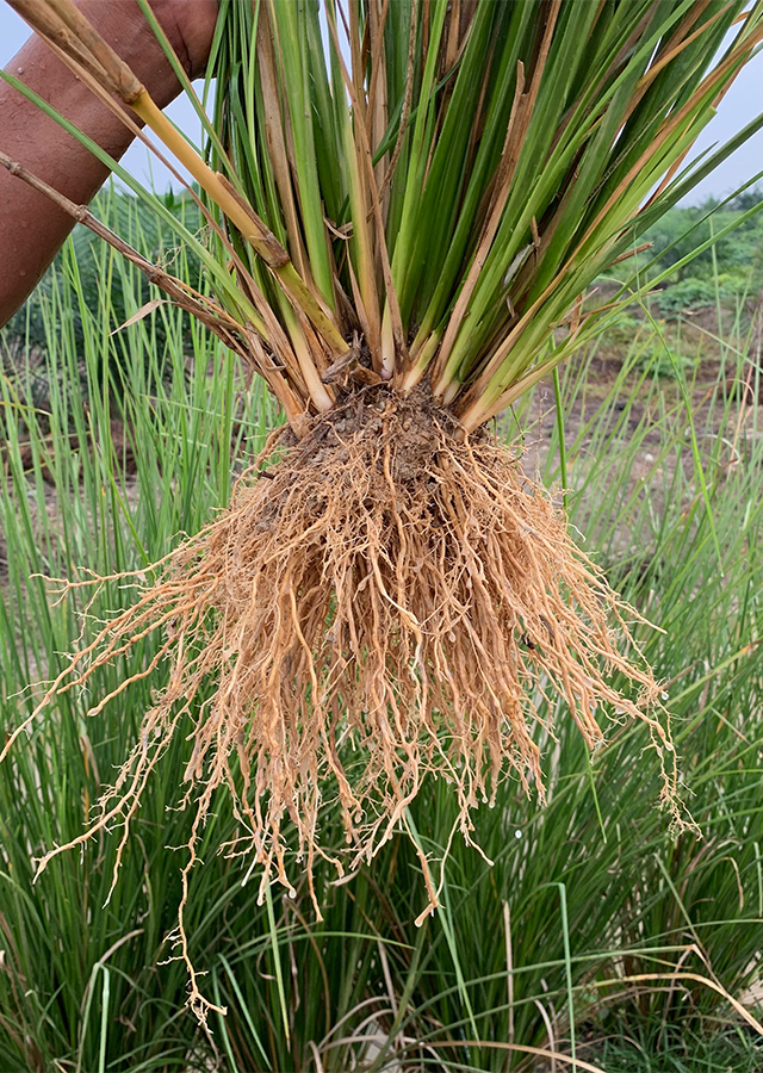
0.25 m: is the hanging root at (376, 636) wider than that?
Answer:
yes
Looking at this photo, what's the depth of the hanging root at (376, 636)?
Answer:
I'd estimate 53 cm.
